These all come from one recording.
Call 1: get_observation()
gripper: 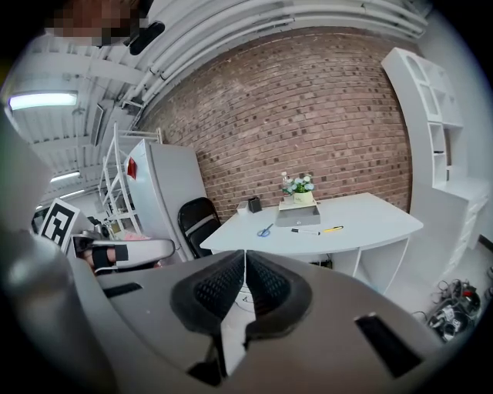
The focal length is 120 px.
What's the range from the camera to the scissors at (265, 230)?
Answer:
64.3 cm
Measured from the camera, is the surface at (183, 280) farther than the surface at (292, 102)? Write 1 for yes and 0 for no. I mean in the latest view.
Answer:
0
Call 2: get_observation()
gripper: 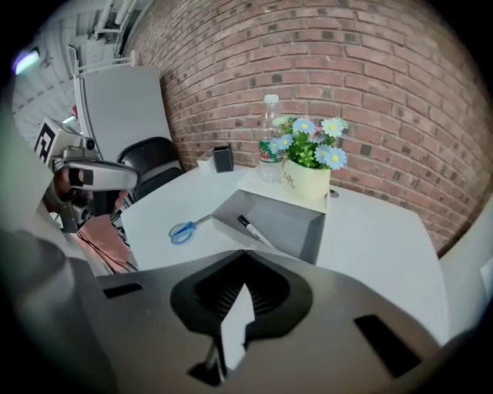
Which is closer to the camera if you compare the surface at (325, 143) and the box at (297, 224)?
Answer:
the surface at (325, 143)
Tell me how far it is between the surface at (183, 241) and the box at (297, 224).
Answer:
29.8 cm
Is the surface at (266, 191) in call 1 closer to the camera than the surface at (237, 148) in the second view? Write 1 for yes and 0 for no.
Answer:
0
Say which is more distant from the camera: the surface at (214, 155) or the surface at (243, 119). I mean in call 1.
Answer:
the surface at (214, 155)
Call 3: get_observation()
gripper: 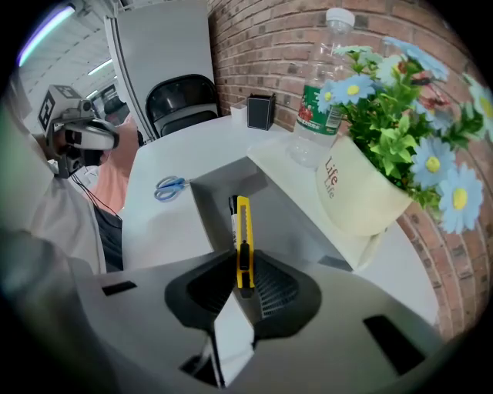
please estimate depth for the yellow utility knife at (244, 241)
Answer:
11.6 cm
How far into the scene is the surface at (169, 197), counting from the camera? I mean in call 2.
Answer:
43.8 cm
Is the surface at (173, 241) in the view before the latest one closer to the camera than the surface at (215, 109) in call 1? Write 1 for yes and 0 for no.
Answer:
1
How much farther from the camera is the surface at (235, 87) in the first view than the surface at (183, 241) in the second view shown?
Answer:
63.0 cm
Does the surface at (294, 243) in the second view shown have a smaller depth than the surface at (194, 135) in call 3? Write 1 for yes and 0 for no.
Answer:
1
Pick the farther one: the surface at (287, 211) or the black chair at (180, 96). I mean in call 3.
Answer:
the black chair at (180, 96)
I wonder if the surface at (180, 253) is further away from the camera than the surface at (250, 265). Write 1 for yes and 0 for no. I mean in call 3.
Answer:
1
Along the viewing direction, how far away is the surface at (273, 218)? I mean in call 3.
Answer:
19.7 cm
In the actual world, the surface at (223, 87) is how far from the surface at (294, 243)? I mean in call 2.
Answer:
69.3 cm
